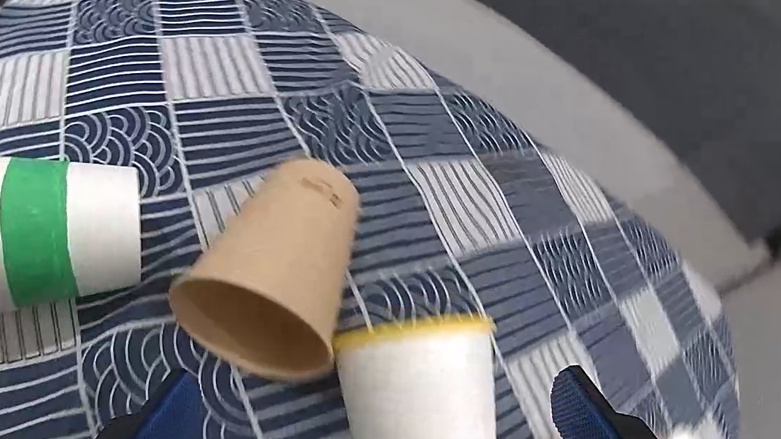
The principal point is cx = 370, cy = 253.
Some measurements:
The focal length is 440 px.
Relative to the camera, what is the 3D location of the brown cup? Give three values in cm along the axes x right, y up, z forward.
(-3.5, -1.0, 15.4)
